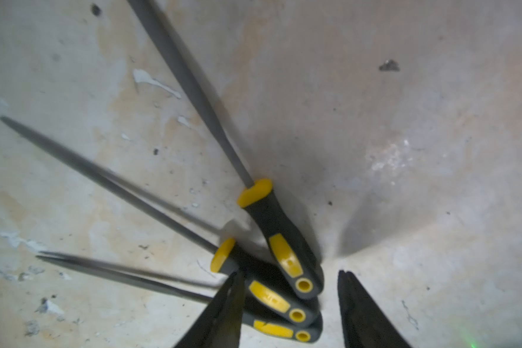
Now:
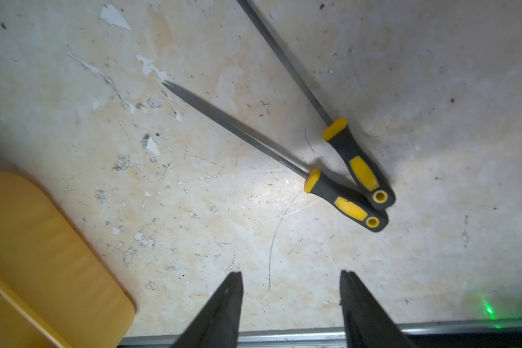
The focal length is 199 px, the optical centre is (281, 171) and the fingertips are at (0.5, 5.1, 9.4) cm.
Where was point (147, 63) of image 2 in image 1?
[12, 236]
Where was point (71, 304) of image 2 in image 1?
out of view
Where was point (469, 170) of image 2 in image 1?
[382, 260]
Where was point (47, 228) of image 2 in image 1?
out of view
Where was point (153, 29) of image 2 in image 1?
[3, 206]
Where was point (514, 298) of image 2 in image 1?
out of view
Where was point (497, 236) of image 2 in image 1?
[445, 313]
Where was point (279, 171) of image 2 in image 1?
[190, 302]
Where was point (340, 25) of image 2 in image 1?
[182, 163]
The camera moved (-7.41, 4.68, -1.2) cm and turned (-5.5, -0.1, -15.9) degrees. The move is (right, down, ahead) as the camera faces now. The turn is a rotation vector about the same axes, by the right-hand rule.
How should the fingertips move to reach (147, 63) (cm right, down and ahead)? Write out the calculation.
Match in image 1: (12, 236)
Lens distortion: small
Corrected for the turn = (12, 236) rotated by (5.5, 0.1, 15.9) degrees = (10, 141)
Disparity in x = 10 - 147 = -137 px
Pixels from centre = 10 - 281 = -271 px
Depth = (focal length · move right - pixels from centre · move ahead) / disparity = (199 · (-7.41) - (-271) · (-1.2)) / (-137) = (-1474.59 - 325.2) / (-137) = -1799.79 / (-137) = 13.1 cm
Right of the camera ≈ -8.9 cm
Down from the camera ≈ -6.6 cm
Offset = (right, down, depth) - fingertips = (-8.9, -6.6, 13.1) - (0.5, 5.1, 9.4) = (-9.4, -11.7, 3.7) cm
Would the fingertips close on that exact spot? no
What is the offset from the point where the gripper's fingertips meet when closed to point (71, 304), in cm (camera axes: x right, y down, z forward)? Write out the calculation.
Match in image 1: out of view, so can't triangulate
Depth by eye ≈ 19.2 cm
Right of the camera ≈ -20.4 cm
Down from the camera ≈ 12.0 cm
Offset = (right, down, depth) - fingertips = (-20.4, 12.0, 19.2) - (0.5, 5.1, 9.4) = (-20.9, 6.9, 9.8) cm
Would the fingertips close on that exact spot? no
